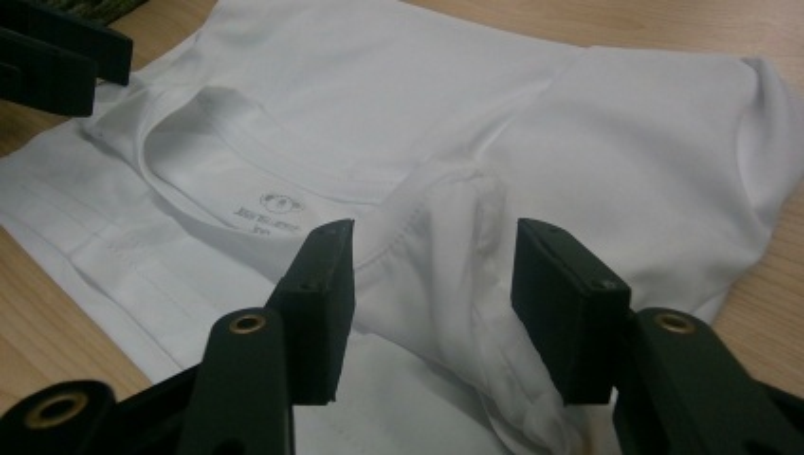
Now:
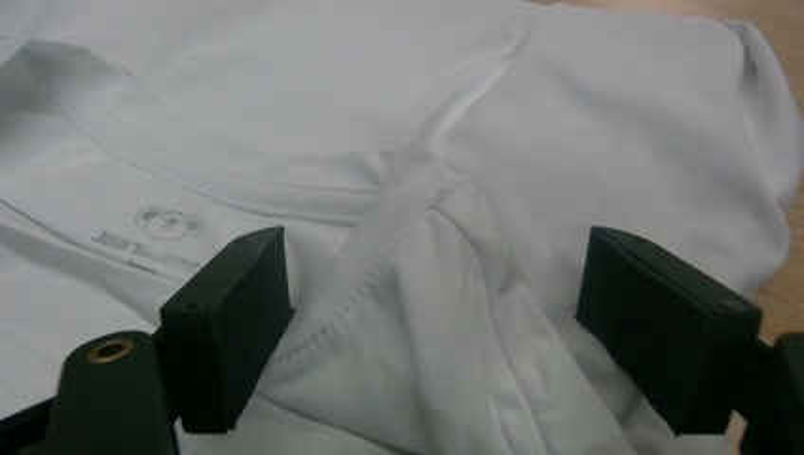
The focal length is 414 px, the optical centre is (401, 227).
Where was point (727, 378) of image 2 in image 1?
on the gripper
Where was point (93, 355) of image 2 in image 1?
on the gripper
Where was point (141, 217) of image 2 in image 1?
moved
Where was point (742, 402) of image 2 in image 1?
on the gripper
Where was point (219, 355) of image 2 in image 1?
on the gripper
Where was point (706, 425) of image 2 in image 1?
on the gripper
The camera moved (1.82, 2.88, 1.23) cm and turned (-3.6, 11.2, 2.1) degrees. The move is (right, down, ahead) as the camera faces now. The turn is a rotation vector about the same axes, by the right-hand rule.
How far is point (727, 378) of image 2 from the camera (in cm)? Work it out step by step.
In image 1: it moves with the camera, so can't triangulate
Depth by eye ~ 6.3 cm
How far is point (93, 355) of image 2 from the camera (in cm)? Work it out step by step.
In image 1: it moves with the camera, so can't triangulate
Depth by eye ~ 5.8 cm
